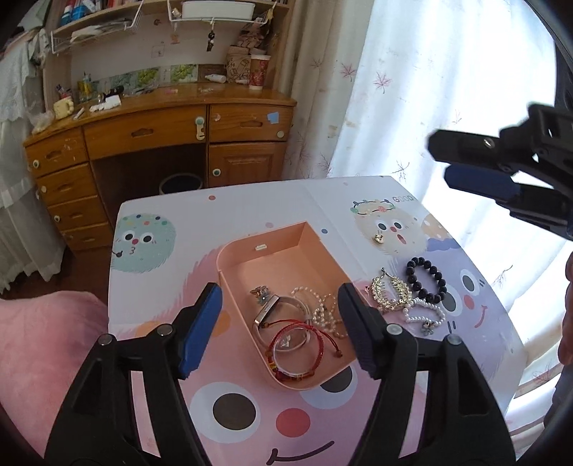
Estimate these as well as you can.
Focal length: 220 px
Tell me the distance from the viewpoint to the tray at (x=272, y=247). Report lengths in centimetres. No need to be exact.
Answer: 30 cm.
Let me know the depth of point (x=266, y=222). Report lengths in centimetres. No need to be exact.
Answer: 35 cm.
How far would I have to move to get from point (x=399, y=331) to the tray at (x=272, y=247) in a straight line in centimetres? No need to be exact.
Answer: 24 cm.
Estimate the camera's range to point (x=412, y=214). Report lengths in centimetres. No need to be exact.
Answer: 46 cm.
